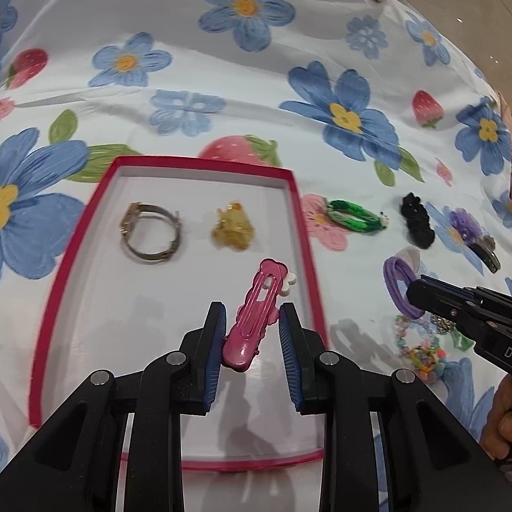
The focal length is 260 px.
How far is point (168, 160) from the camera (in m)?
0.27
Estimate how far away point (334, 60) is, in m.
0.41
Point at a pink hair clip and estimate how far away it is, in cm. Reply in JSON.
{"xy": [257, 314], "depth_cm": 11.7}
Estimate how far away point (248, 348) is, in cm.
10.7
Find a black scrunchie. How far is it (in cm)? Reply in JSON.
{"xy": [421, 233], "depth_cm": 30.1}
